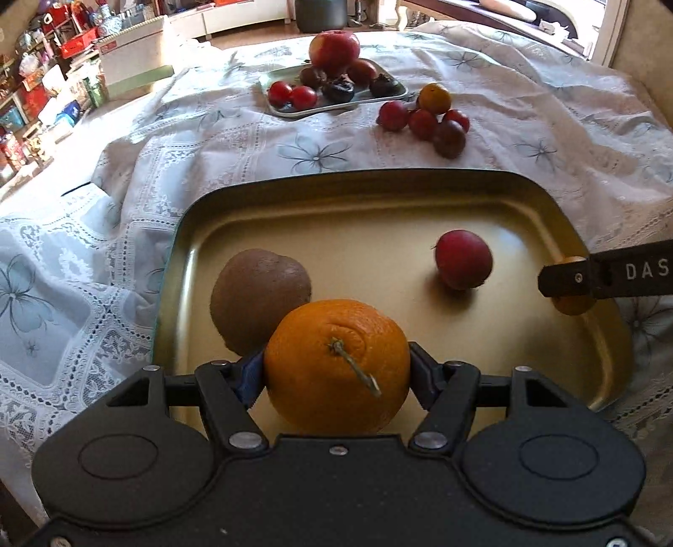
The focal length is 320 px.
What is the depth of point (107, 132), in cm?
59.5
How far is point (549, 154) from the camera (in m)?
0.292
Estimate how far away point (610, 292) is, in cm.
10.9
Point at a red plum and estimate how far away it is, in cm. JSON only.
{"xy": [463, 259], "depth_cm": 19.0}
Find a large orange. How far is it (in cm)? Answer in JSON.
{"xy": [337, 364], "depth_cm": 10.6}
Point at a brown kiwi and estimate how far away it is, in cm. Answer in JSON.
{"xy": [259, 299], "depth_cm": 16.5}
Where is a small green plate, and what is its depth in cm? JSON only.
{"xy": [286, 112], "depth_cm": 34.7}
